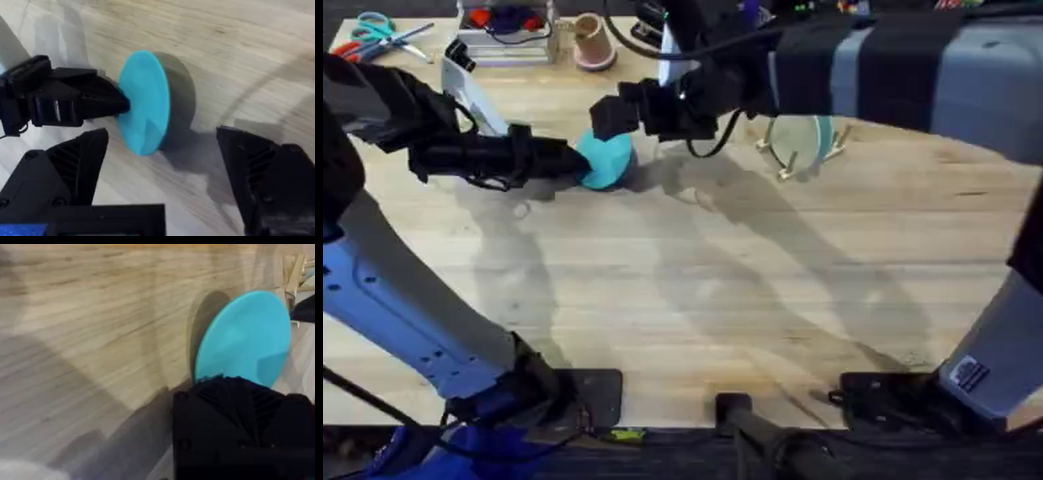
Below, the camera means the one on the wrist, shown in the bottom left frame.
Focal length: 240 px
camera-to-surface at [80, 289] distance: 10.8 cm
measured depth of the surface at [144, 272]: 13.8 cm
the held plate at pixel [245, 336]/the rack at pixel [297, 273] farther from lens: the rack
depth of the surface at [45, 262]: 9.6 cm
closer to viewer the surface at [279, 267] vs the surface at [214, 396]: the surface at [214, 396]
